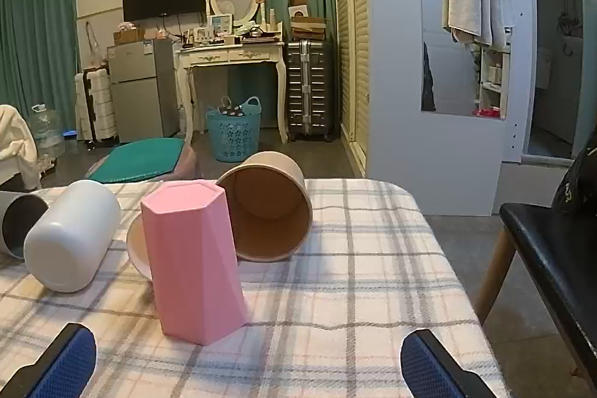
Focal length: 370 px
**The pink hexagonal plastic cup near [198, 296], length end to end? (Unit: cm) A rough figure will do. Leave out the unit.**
11

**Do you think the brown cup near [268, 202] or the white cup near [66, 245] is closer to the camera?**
white cup

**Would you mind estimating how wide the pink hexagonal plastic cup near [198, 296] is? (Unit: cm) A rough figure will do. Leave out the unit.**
5

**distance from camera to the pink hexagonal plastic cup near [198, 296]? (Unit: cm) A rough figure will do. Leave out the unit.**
22

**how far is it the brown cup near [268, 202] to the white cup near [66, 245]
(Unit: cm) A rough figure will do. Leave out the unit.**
20

